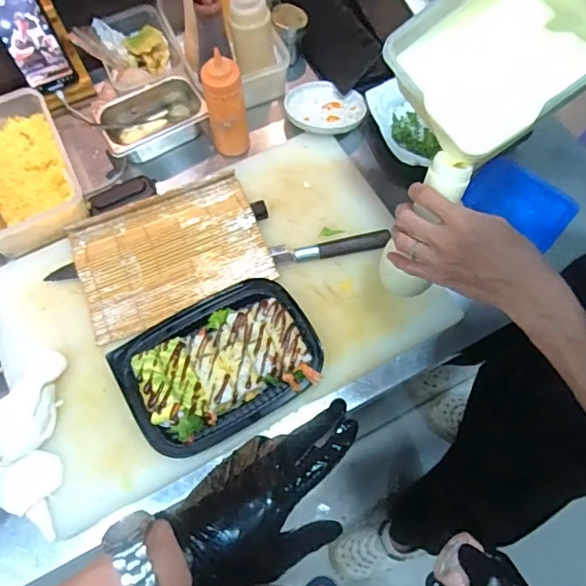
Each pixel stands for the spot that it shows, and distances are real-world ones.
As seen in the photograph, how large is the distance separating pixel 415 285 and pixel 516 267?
0.14 meters

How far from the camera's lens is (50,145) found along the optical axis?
0.80m

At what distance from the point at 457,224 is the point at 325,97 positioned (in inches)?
18.83

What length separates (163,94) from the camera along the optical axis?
31.56 inches

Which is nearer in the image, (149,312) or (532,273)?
(532,273)

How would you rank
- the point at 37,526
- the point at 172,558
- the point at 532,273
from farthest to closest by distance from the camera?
the point at 37,526 > the point at 532,273 > the point at 172,558

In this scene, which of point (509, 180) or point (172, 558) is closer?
point (172, 558)

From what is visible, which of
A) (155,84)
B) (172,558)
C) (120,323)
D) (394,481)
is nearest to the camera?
(172,558)

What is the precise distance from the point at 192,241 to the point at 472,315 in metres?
0.41

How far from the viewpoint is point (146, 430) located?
0.62 meters

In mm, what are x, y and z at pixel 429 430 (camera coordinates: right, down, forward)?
(382, 386, 1399)

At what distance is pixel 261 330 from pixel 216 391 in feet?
0.32

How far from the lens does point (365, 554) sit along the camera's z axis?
4.124 feet

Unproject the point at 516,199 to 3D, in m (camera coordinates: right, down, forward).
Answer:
(0.349, -0.146, 0.781)

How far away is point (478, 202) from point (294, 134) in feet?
1.04

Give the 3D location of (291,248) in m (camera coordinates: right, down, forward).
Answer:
(-0.002, -0.064, 0.728)

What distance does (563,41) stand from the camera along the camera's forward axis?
0.52m

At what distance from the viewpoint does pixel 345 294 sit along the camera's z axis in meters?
0.72

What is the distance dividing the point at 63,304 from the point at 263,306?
291mm

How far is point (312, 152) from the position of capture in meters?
0.80

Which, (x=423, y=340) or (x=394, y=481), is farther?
(x=394, y=481)

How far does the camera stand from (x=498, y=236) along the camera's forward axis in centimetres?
45.1

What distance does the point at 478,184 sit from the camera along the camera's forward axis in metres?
0.79
